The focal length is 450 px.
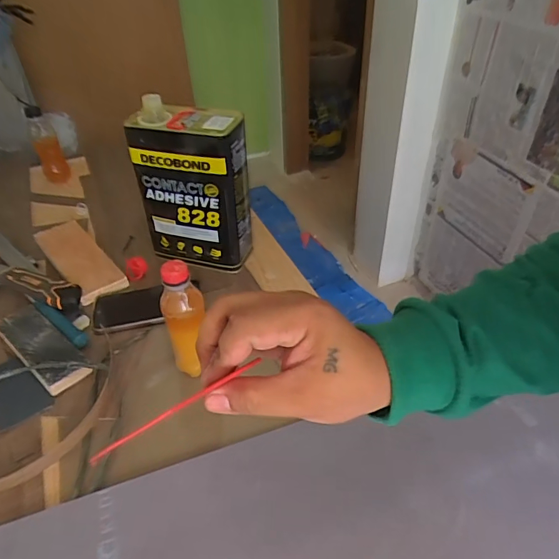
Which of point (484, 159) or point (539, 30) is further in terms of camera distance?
point (484, 159)

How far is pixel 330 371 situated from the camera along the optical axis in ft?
0.859

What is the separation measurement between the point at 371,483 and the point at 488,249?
0.861 metres

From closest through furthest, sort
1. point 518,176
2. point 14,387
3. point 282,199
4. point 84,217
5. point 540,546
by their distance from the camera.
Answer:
point 540,546
point 14,387
point 84,217
point 518,176
point 282,199

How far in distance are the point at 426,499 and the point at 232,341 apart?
0.345m

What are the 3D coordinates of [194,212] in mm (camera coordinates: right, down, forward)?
(-134, -105, 712)

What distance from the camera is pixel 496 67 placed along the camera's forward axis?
984 mm

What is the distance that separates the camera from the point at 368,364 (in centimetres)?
27.4

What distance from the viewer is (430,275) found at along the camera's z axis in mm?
1486

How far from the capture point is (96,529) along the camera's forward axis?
18.06 inches

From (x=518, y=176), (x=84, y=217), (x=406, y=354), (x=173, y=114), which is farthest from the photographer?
(x=518, y=176)

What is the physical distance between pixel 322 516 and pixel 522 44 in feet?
3.284

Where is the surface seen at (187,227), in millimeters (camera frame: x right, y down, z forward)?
(-150, -84, 733)

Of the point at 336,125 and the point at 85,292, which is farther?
the point at 336,125

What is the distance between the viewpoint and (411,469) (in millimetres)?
494

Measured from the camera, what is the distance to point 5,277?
734mm

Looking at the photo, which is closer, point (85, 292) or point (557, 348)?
point (557, 348)

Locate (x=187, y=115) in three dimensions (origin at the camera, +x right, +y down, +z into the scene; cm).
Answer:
(-13.8, -24.4, 67.2)

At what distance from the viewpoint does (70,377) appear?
59.3 centimetres

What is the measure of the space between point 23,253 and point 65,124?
53.22 inches

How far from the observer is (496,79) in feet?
3.286

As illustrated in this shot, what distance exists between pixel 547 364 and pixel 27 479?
1.768 feet

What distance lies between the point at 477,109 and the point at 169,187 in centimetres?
82.3
